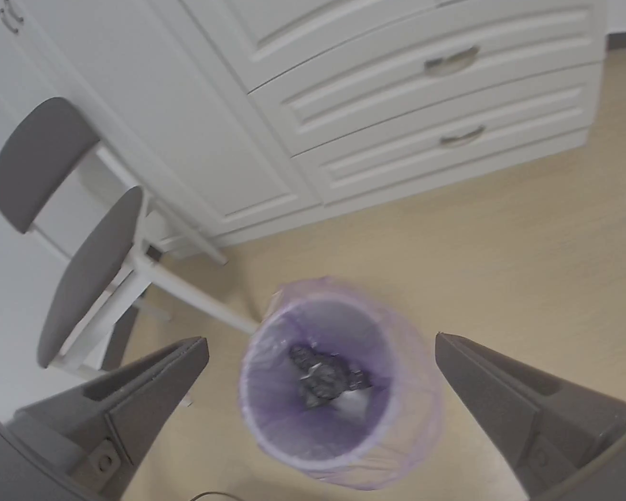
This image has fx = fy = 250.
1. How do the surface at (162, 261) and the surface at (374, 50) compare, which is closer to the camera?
The surface at (374, 50)
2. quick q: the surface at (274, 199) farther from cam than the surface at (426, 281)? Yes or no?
Yes
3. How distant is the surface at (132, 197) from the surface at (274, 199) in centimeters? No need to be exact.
38 cm
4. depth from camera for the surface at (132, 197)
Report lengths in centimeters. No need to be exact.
50 cm
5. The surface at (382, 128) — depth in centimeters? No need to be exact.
49 cm
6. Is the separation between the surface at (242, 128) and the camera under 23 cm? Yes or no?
No
